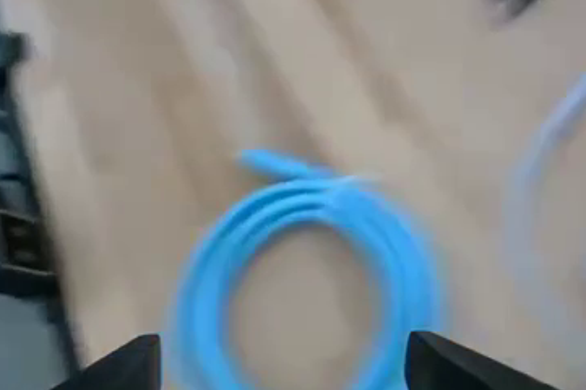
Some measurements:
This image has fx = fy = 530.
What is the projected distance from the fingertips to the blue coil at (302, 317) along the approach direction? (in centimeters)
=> 14.6 cm
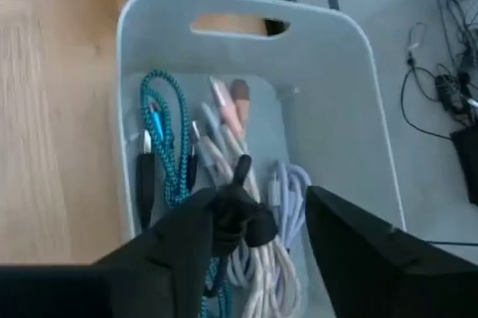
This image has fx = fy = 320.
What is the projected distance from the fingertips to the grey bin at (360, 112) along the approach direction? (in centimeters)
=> 8.5 cm
